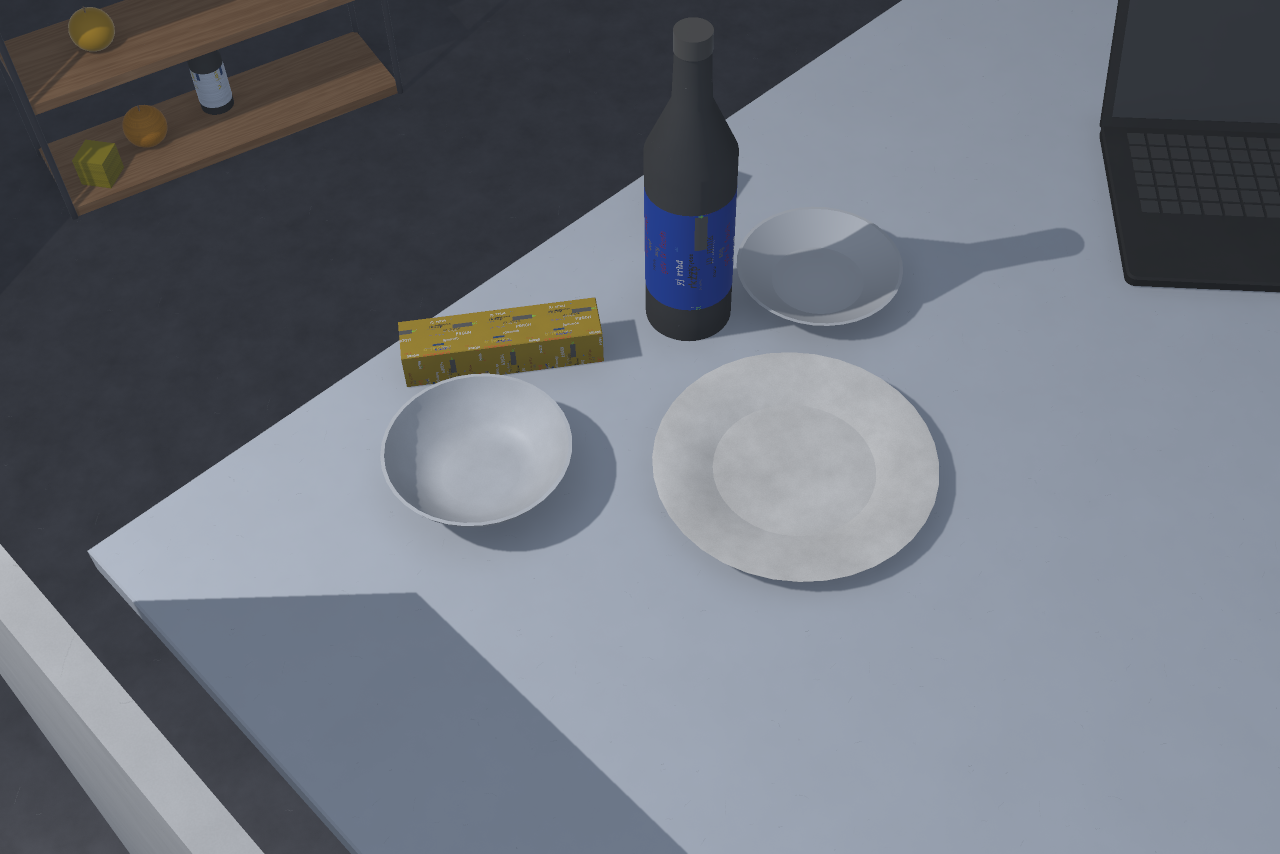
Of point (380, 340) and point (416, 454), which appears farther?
point (380, 340)

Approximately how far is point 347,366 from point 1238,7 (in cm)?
129.3

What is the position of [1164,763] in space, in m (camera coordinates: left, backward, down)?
(-0.371, -1.048, 0.238)

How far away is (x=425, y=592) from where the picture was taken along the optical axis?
3.753ft

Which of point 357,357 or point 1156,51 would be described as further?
point 357,357

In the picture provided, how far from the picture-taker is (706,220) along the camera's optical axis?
1.188 meters

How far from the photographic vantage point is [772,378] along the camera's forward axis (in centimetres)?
125.8

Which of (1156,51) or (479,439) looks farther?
(1156,51)

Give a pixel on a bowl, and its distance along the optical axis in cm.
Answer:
(476, 450), 122.3 cm

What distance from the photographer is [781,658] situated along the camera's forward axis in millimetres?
1104

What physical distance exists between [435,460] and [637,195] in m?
0.358

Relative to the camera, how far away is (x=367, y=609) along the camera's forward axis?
1.135 m

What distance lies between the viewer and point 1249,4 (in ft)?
4.575

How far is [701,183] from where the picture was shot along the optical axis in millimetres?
1156

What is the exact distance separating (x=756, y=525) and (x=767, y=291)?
250mm

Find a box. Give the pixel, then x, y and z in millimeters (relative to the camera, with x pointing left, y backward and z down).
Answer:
(501, 341), at (117, -1252, -72)

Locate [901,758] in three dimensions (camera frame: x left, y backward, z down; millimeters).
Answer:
(-186, -1053, 235)

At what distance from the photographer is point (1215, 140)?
56.45 inches

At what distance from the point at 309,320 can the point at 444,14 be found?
0.759m
